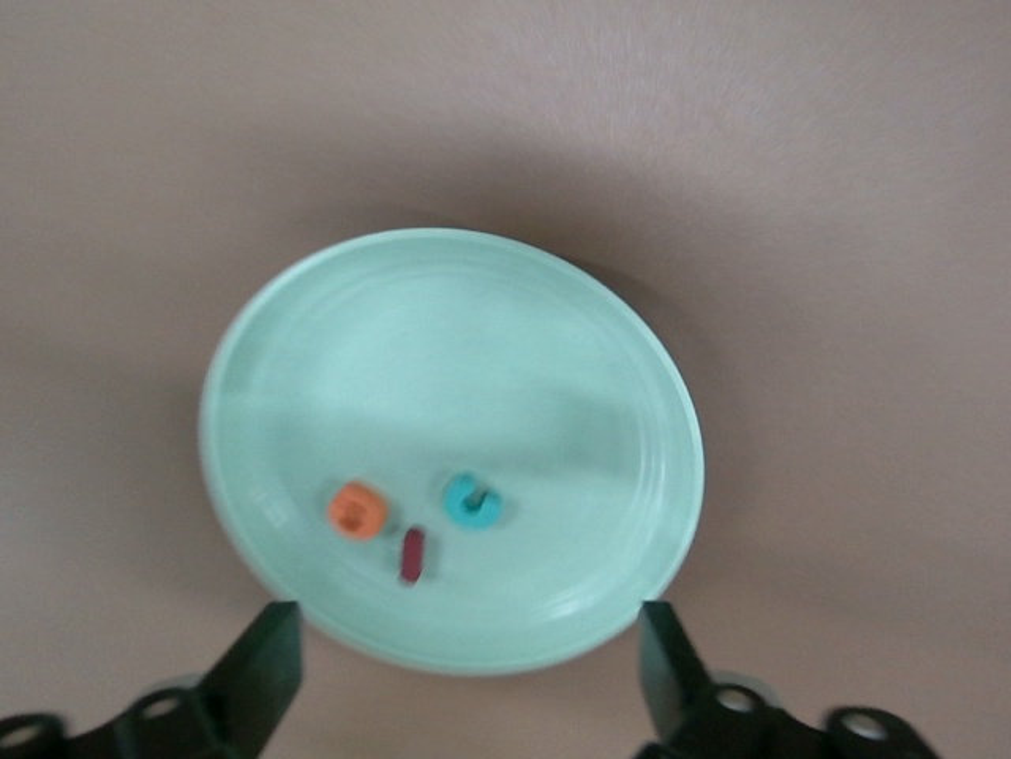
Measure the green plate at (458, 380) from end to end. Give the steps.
Actual span ~ 19.5 cm
Endpoints: (201, 452), (702, 452)
Span in the image = 702 - 201 = 501 px
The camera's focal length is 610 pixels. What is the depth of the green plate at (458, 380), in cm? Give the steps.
Depth = focal length * actual span / span in the image = 610 * 19.5 / 501 = 23.7 cm
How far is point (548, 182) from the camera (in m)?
0.219
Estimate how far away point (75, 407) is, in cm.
27.3
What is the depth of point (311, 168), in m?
0.225
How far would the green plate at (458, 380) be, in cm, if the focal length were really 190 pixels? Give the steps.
Depth = focal length * actual span / span in the image = 190 * 19.5 / 501 = 7.4 cm
